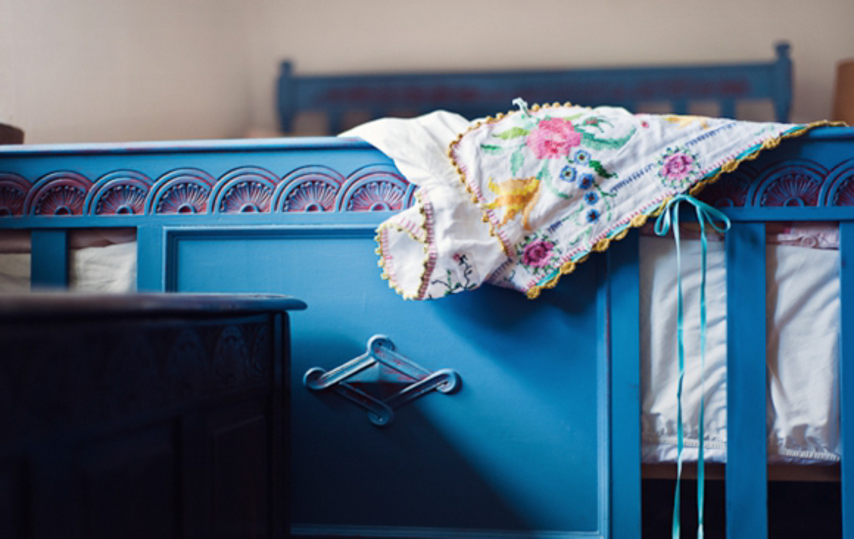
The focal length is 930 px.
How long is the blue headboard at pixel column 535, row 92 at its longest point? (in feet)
4.6
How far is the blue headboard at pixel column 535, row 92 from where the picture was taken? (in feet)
8.3
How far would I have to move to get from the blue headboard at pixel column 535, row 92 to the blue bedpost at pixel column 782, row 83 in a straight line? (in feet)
2.1
